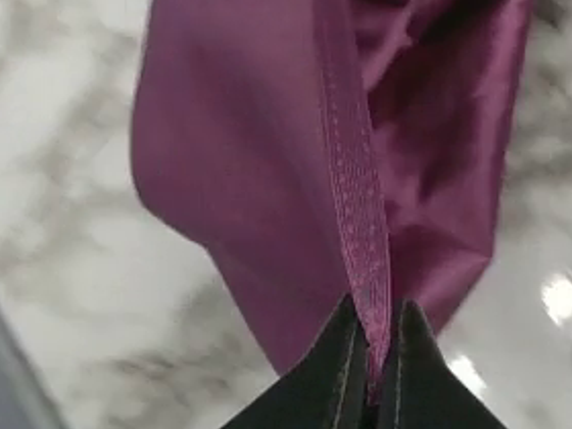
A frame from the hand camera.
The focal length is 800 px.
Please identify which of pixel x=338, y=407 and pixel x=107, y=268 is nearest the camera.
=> pixel x=338, y=407
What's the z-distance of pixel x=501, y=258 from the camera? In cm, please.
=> roughly 40.4 cm
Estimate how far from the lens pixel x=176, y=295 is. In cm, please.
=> roughly 46.7 cm
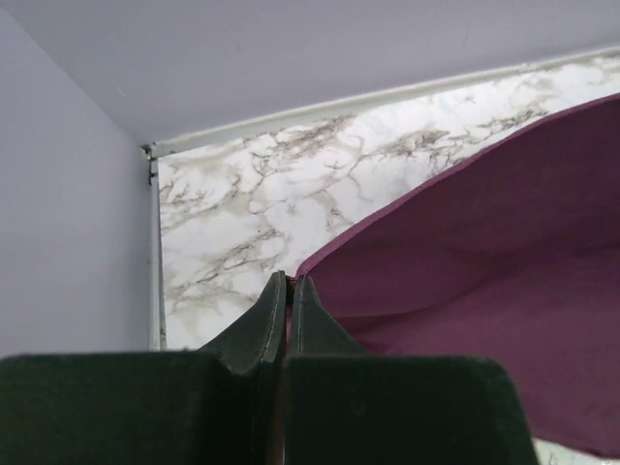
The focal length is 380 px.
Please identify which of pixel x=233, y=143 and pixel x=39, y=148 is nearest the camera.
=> pixel x=39, y=148
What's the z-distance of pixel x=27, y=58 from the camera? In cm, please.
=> roughly 40.4 cm
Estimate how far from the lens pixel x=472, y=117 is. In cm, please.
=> roughly 54.9 cm
